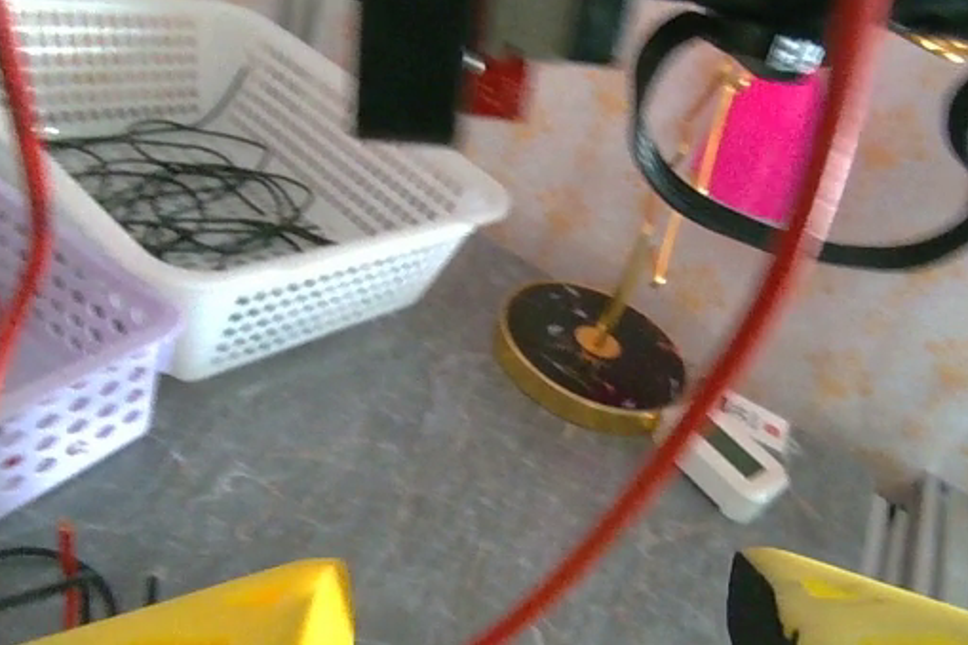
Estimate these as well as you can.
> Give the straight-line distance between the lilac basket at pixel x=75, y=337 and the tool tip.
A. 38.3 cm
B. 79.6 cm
A
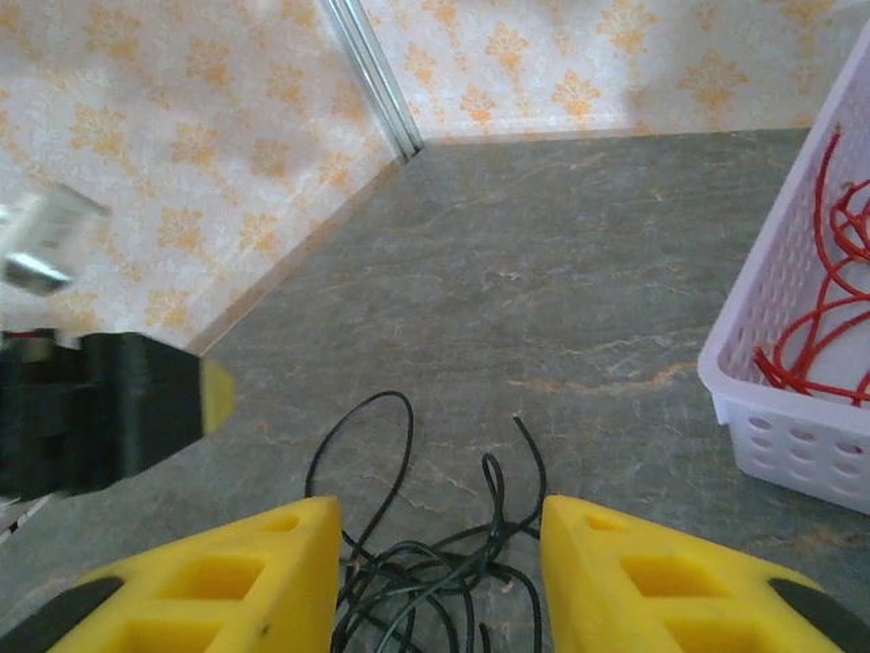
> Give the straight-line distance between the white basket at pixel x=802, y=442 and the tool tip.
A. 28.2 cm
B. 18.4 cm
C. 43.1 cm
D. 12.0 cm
B
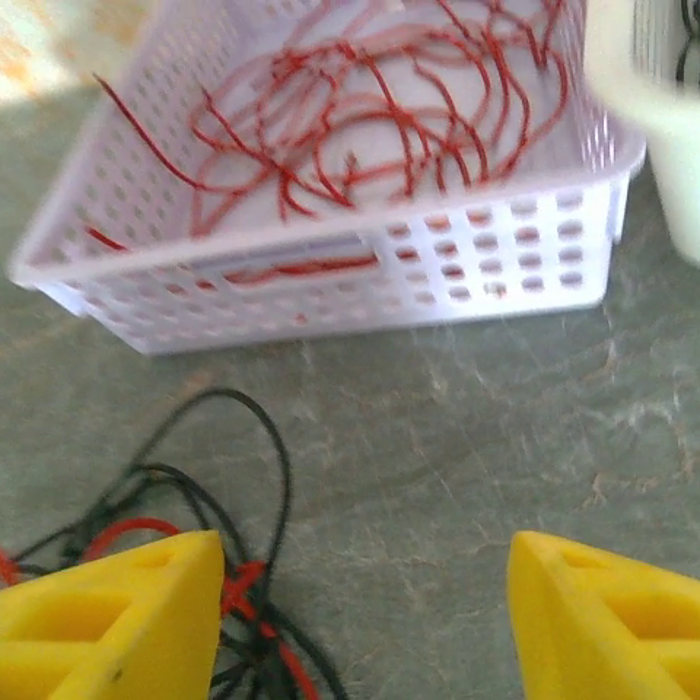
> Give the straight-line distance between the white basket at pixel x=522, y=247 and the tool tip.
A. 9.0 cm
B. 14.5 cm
B
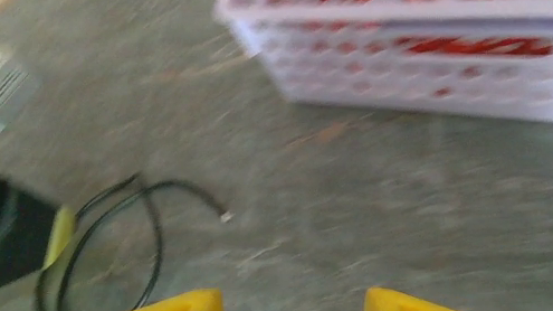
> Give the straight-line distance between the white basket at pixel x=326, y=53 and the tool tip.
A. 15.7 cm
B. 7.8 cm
A
